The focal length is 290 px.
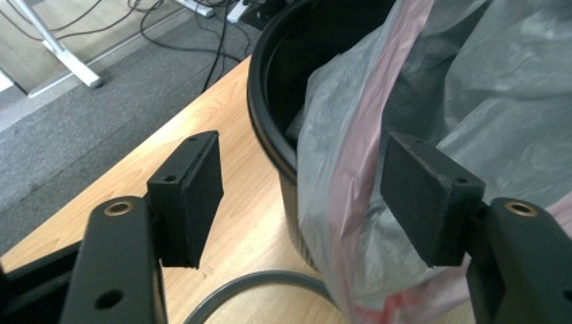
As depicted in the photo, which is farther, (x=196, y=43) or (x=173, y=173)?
(x=196, y=43)

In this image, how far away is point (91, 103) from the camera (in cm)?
138.9

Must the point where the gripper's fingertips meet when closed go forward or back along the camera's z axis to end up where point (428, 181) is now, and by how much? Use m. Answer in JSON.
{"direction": "back", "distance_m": 0.034}

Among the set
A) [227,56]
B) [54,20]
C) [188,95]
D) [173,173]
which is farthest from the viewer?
[54,20]

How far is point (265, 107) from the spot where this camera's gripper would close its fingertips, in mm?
87

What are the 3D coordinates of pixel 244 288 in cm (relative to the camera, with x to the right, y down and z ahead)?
(-5.1, 16.3, 37.4)

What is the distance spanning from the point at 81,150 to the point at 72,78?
19.07 inches

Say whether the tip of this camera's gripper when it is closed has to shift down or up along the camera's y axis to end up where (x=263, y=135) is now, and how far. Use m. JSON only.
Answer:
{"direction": "up", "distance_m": 0.022}

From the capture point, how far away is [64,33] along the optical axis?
1674 millimetres

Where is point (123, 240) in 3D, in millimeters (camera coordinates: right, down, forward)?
(-35, 17, 62)

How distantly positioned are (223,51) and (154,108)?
0.492 metres

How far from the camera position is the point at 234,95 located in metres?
0.554

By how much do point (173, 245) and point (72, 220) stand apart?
45.0 centimetres

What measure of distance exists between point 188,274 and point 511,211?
0.389 meters

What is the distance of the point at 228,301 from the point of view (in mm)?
367

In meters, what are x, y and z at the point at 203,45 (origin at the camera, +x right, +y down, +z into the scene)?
(-0.452, -0.644, 1.614)

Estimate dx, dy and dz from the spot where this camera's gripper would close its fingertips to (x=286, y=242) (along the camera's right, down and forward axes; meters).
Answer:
(-0.008, 0.106, 0.293)

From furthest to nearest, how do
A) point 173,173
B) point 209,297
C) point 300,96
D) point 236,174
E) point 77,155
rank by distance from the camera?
point 77,155 > point 236,174 > point 209,297 > point 300,96 > point 173,173

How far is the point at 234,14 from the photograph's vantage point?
1.730 metres

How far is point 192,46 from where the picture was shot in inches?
63.19

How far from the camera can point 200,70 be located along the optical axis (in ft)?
4.925

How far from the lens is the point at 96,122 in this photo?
132.8 cm

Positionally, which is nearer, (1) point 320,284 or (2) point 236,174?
(1) point 320,284

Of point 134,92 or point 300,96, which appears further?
point 134,92

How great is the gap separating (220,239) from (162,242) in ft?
1.135

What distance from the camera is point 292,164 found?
16.7cm

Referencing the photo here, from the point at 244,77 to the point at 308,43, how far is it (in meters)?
0.342
